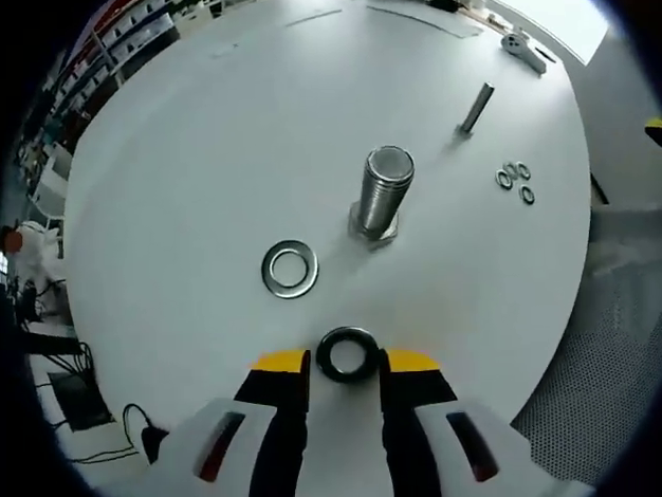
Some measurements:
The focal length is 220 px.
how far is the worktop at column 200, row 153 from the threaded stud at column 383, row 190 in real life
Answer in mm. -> 183 millimeters
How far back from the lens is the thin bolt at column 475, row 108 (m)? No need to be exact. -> 0.13 meters
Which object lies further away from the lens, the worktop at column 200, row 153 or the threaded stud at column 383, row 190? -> The worktop
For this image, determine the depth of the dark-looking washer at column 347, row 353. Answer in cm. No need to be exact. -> 12 centimeters
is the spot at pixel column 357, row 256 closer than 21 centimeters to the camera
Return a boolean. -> True
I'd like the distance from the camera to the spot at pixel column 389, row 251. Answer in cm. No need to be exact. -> 14 centimeters
